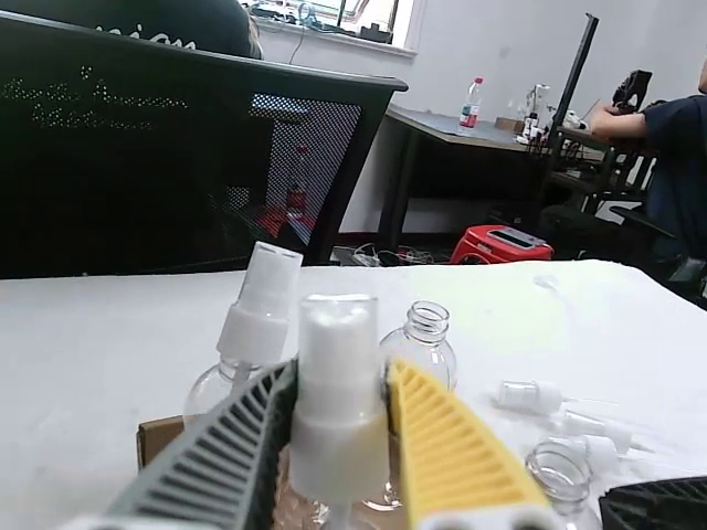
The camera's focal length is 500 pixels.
- Next: depth of the spot at (600, 285) minus depth of the spot at (108, 362).
- 11 inches
- Next: depth of the spot at (523, 149) minus depth of the spot at (95, 261).
- 59 inches
- What is the Euclidean distance between the spot at (563, 277) and the spot at (41, 155)?
- 24 inches
- What's the range from the camera to the spot at (41, 155)?
- 21 inches
- Give the depth of the spot at (563, 277) relative to the camera.
- 24 inches
